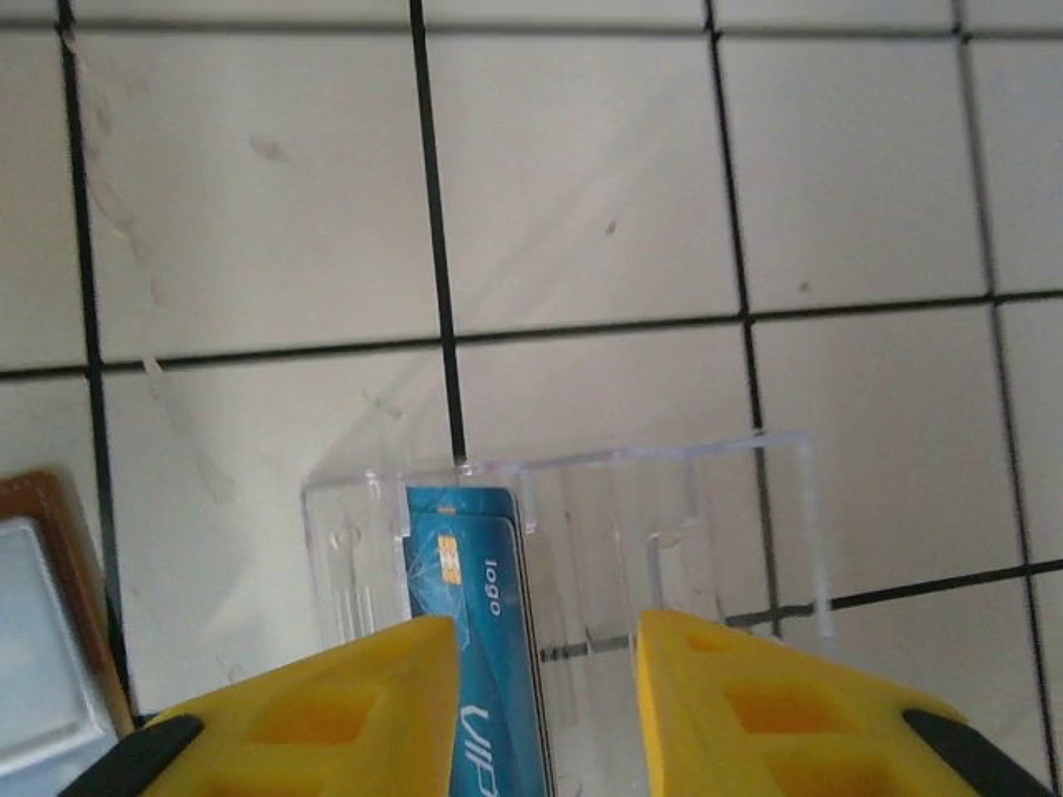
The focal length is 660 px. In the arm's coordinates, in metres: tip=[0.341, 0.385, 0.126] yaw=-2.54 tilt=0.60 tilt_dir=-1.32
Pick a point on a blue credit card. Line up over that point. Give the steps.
Blue credit card: at (462, 547)
Going straight down, the gripper lands at: (497, 593)
Offset right in the image ≈ -0.006 m
Offset up in the image ≈ 0.008 m
Image right, in the arm's axes = (cos(yaw), sin(yaw)) = (cos(-2.54), sin(-2.54)) = (-0.824, -0.566)
Image up, in the arm's axes = (-sin(yaw), cos(yaw)) = (0.566, -0.824)
Move = offset right × image right + offset up × image up = -0.006 × (-0.824, -0.566) + 0.008 × (0.566, -0.824) = (0.009, -0.003) m
Goal = tip + move = (0.341, 0.385) + (0.009, -0.003) = (0.350, 0.382) m
Length of the move = √(0.009² + (-0.003)²) = 0.009 m
Lined up before moving (within 0.02 m)? 0.009 < 0.02, so yes
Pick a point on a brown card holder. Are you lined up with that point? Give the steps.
Brown card holder: at (30, 497)
Going straight down, the gripper lands at: (497, 593)
Offset right in the image ≈ -0.117 m
Offset up in the image ≈ 0.019 m
Image right, in the arm's axes = (cos(yaw), sin(yaw)) = (cos(-2.54), sin(-2.54)) = (-0.824, -0.566)
Image up, in the arm's axes = (-sin(yaw), cos(yaw)) = (0.566, -0.824)
Move = offset right × image right + offset up × image up = -0.117 × (-0.824, -0.566) + 0.019 × (0.566, -0.824) = (0.107, 0.051) m
Goal = tip + move = (0.341, 0.385) + (0.107, 0.051) = (0.448, 0.436) m
Length of the move = √(0.107² + 0.051²) = 0.119 m
Lined up (within 0.02 m)? 0.119 ≥ 0.02, so no
